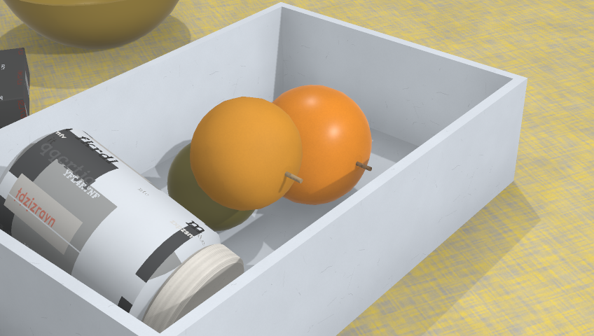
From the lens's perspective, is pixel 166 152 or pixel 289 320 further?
pixel 166 152

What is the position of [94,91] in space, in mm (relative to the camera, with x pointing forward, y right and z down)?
(529, -122, -46)

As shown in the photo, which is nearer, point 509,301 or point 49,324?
point 49,324

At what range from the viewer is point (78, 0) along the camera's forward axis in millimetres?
821

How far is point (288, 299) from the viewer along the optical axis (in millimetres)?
406

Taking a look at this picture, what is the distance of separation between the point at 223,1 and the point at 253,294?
51.5cm

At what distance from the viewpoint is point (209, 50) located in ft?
1.947

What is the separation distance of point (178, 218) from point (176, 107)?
0.595 ft

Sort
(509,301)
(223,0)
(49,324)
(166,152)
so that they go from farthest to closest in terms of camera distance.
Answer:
(223,0), (166,152), (509,301), (49,324)

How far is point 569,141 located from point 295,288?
292mm

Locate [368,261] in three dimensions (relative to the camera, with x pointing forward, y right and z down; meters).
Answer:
(0.454, 0.037, 0.048)

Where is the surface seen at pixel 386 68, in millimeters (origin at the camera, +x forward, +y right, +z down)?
(596, 61, -68)

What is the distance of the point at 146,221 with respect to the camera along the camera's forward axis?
41.2 cm

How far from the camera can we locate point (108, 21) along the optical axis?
0.706 meters

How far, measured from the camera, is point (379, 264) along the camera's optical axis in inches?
18.30

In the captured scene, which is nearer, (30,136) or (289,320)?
(289,320)

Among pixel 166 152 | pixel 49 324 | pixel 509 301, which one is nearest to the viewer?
pixel 49 324

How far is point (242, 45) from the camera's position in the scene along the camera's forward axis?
0.618 m

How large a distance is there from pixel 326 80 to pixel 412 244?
19.0 cm

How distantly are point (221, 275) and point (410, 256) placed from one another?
12.6 cm

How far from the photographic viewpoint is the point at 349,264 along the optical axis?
439mm

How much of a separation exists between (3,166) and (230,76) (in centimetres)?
18.4

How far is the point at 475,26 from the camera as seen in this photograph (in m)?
0.786
